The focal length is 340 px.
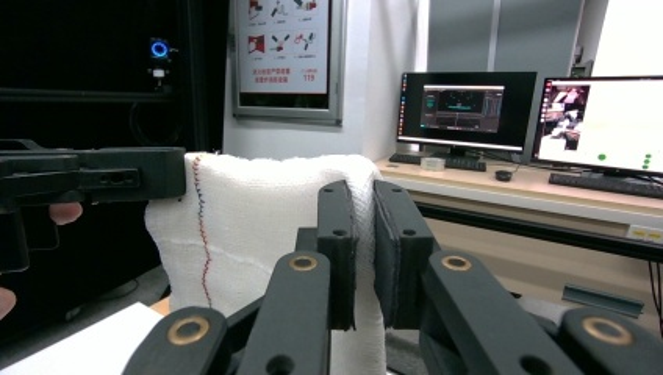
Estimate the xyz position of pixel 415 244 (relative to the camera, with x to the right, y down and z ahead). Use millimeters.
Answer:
(19, 13, 75)

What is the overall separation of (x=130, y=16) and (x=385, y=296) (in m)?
1.660

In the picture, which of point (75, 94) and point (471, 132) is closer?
point (75, 94)

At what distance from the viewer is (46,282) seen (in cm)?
139.0

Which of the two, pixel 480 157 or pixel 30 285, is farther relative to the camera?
pixel 480 157

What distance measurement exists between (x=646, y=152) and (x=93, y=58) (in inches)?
82.81

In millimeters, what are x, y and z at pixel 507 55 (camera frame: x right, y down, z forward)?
(866, -646, 1656)

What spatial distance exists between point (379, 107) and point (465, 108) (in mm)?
430

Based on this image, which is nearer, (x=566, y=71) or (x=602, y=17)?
(x=566, y=71)

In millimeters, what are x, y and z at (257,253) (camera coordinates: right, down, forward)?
(-35, 32, 161)

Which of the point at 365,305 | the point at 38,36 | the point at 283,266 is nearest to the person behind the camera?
the point at 283,266

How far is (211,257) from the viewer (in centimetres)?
17.5

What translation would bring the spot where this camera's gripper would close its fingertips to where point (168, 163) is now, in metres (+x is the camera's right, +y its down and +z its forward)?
(-0.086, -0.018, 0.048)

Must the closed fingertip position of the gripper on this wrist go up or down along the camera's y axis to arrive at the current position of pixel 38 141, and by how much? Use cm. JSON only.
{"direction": "up", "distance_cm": 16.5}

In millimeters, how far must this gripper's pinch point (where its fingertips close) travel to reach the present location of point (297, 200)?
29

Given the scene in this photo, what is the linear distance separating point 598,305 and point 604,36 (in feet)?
7.295

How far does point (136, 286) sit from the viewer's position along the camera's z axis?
5.906 ft

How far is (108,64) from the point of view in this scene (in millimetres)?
1307

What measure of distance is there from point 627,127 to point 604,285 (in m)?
0.608

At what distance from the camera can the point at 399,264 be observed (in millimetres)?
77

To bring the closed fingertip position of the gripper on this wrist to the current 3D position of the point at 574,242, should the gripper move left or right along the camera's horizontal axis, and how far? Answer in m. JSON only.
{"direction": "right", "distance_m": 0.630}

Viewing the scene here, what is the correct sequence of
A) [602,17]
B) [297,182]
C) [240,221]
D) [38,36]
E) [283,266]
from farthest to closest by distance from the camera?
1. [602,17]
2. [38,36]
3. [240,221]
4. [297,182]
5. [283,266]

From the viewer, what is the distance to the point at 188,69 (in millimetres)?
1460

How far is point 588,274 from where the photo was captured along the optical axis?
1.180 metres

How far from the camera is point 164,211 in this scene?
176 mm

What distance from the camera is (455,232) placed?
1.397 m

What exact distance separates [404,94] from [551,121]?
0.679 metres
